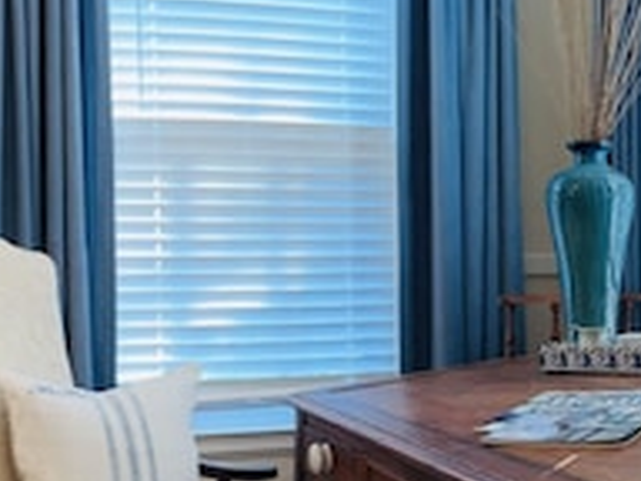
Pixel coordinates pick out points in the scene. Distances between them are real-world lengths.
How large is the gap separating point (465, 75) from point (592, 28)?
34cm

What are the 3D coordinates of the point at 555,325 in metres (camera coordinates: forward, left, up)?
(2.74, -0.64, -0.24)

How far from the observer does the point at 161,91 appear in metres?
2.51

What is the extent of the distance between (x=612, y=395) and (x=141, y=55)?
4.93 feet

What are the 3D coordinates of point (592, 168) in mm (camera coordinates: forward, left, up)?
(2170, -579, 159)

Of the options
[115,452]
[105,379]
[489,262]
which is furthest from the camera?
[489,262]

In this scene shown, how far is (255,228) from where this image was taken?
262 centimetres

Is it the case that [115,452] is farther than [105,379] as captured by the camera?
No

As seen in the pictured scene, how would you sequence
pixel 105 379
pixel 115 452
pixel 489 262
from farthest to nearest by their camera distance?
pixel 489 262 → pixel 105 379 → pixel 115 452

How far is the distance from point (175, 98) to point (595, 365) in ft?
4.17

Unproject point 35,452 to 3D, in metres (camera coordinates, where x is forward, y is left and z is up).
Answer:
(1.63, 0.54, -0.40)

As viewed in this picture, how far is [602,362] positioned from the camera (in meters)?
2.06

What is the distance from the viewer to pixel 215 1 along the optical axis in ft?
8.47

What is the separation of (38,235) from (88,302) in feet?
0.70

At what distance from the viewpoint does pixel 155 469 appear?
173cm

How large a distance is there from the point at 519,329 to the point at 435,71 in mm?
787

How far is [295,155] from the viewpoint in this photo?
8.76 feet

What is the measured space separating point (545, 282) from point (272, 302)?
35.0 inches

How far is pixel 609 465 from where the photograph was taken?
124 cm

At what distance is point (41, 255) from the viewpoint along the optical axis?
201 cm

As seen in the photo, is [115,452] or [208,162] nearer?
[115,452]

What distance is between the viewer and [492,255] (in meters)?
2.71
